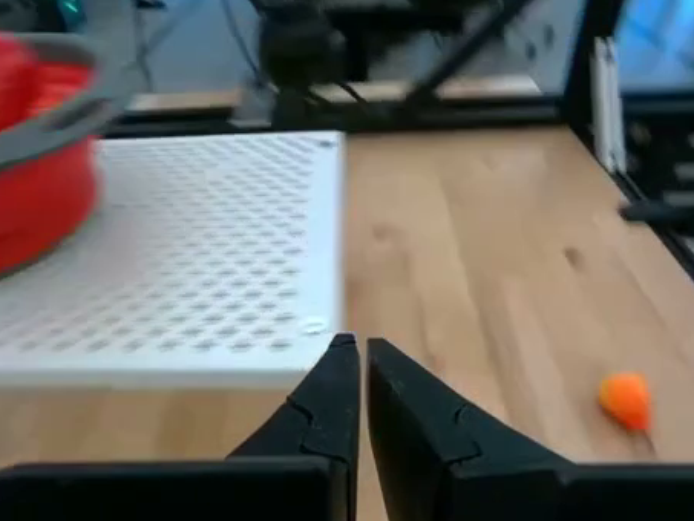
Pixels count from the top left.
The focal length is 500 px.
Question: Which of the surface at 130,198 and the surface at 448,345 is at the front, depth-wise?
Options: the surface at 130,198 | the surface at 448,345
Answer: the surface at 130,198

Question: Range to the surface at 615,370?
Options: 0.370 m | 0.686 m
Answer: 0.370 m

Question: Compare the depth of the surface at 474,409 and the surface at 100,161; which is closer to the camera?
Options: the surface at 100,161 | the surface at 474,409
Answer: the surface at 474,409

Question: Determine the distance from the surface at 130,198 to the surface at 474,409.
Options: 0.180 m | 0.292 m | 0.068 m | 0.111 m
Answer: 0.292 m

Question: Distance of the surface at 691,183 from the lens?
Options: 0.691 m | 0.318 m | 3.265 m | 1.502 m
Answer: 0.691 m

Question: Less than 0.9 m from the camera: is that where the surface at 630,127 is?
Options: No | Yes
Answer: Yes

